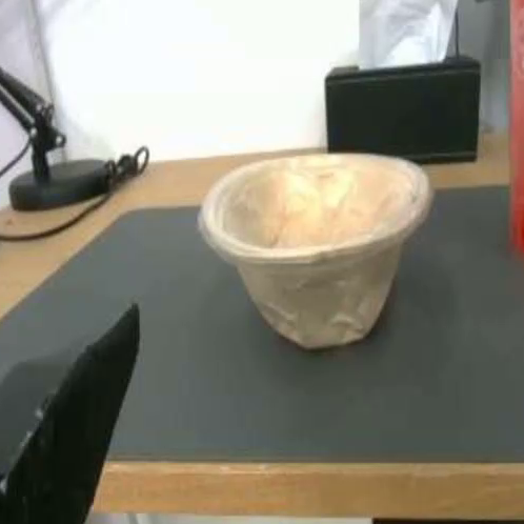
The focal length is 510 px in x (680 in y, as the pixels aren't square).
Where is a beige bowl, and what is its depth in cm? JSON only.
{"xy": [311, 254], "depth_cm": 25.2}
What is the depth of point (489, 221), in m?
0.478
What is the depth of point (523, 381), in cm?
27.9
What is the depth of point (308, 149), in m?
0.837
